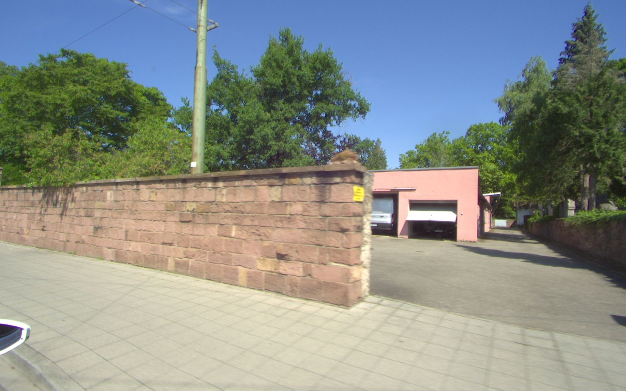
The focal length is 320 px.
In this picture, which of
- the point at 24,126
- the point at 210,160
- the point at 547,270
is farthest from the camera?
the point at 210,160

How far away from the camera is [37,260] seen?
25.5 ft

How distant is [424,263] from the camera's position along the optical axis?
9468mm

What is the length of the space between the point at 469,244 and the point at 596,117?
332 inches

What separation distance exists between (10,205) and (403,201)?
1846cm

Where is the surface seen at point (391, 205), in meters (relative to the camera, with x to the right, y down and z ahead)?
(5.22, 0.25, 21.44)

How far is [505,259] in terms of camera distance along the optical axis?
1149 centimetres

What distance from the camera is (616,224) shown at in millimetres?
9335

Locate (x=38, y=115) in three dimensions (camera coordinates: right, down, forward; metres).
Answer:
(-20.57, -6.19, 23.98)

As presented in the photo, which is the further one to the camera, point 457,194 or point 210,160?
point 210,160

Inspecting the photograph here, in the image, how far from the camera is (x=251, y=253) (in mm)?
5410

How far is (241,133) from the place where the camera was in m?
24.1

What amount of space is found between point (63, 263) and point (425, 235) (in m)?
19.3

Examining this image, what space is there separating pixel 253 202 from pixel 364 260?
519cm

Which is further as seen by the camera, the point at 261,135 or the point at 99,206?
the point at 261,135

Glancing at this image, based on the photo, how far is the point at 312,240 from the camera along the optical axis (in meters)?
4.82

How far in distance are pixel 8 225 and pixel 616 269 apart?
1999 cm

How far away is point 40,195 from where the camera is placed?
10252 millimetres

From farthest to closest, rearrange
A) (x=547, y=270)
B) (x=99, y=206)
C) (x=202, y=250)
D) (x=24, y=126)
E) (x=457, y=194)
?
(x=24, y=126) > (x=457, y=194) > (x=547, y=270) > (x=99, y=206) > (x=202, y=250)

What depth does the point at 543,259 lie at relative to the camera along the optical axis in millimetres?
11813

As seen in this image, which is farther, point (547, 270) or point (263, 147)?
point (263, 147)

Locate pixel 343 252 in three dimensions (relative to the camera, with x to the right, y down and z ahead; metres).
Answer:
(0.45, 0.75, 4.89)

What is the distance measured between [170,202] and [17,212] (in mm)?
8763
